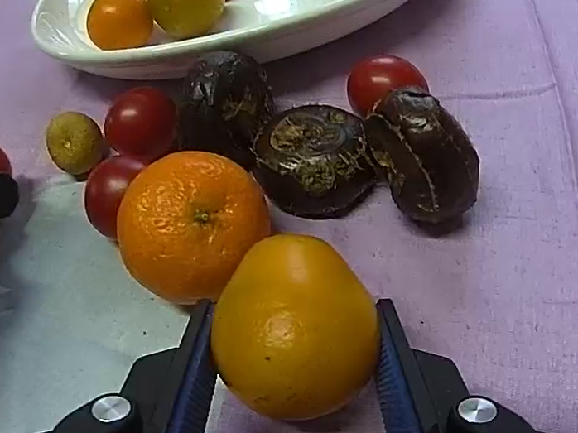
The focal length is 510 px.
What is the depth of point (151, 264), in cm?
13.5
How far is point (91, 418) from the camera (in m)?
0.072
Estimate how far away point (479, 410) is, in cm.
7.5
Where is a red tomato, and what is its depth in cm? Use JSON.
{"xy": [378, 74], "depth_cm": 17.8}
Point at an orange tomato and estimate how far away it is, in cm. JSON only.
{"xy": [120, 22], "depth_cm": 23.4}
